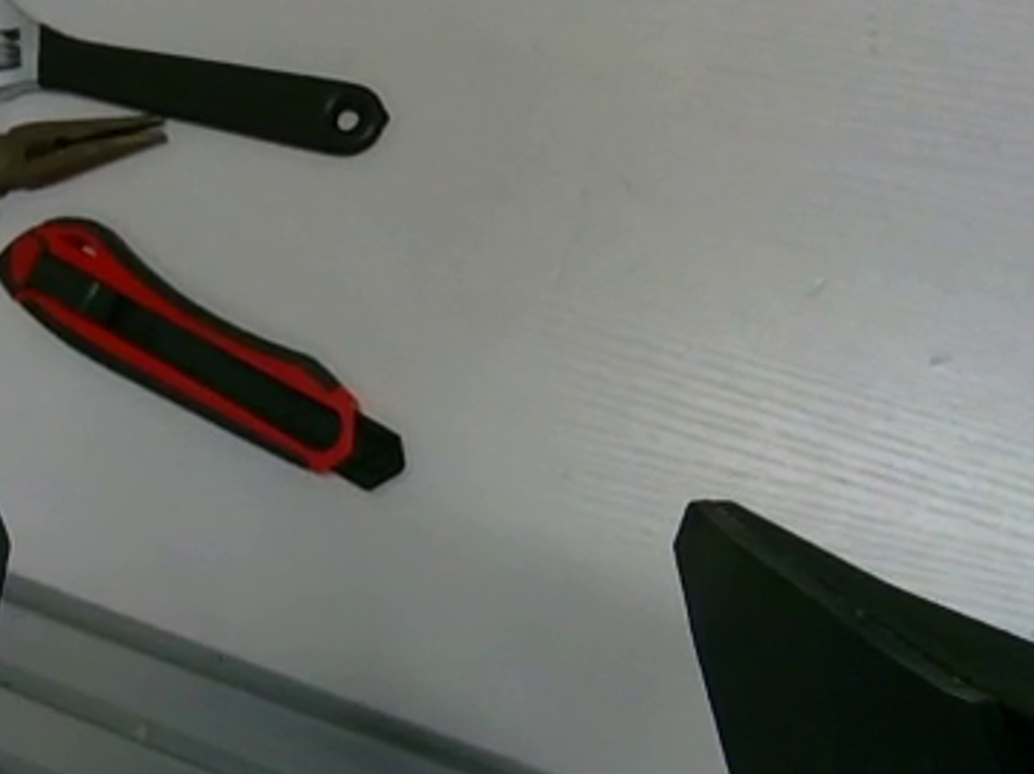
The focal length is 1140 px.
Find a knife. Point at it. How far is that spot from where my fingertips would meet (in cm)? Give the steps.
Where the fingertips would meet: pixel (336, 527), depth ≈ 14.9 cm
Knife: pixel (203, 353), depth ≈ 36.6 cm
Ahead = object depth − fingertip depth = 36.6 − 14.9 = 21.7 cm
Right of the fingertips ≈ -4.6 cm
Down from the fingertips ≈ -2.2 cm
Straight-line distance = √(ahead² + right² + down²) = √(21.7² + (-4.6)² + (-2.2)²) = 22.3 cm
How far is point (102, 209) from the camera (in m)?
0.40
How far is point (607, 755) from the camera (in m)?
0.33
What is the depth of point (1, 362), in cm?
40.1
